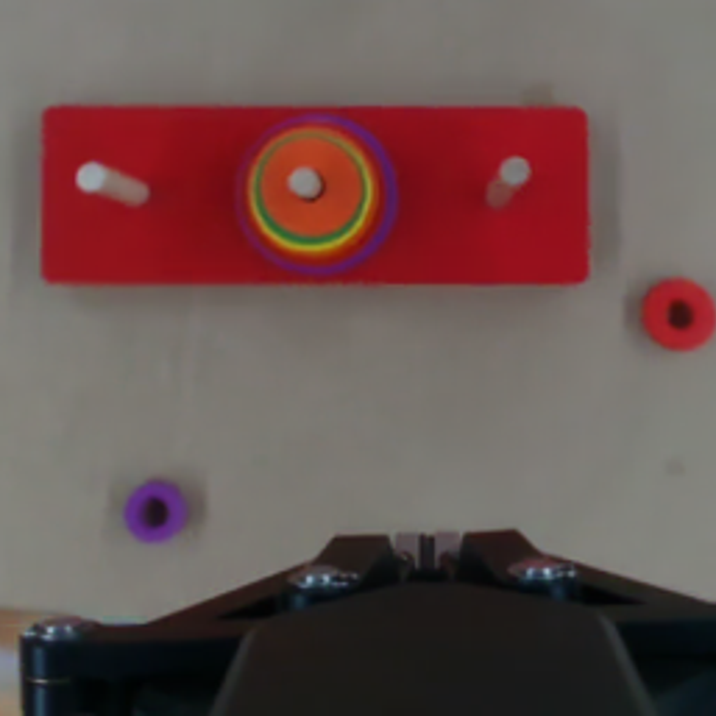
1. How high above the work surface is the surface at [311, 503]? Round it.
It's 0.00 m up.
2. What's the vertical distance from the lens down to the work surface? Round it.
It's 0.43 m up.
